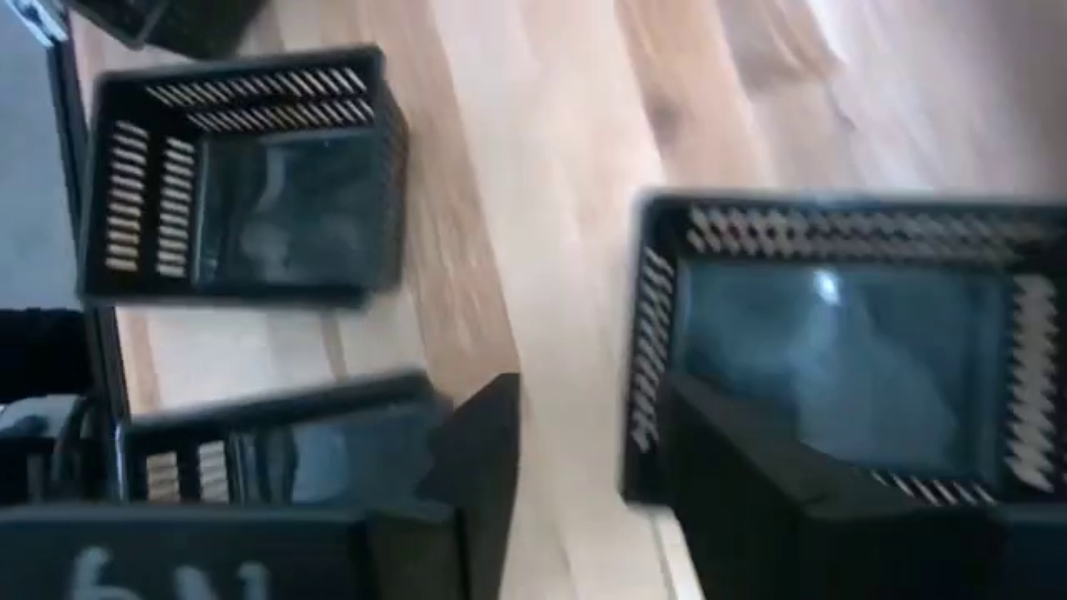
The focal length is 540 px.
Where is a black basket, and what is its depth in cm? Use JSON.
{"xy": [245, 205], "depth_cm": 30.0}
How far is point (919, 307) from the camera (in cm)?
22.2
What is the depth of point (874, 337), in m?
0.23
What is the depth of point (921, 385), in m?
0.22
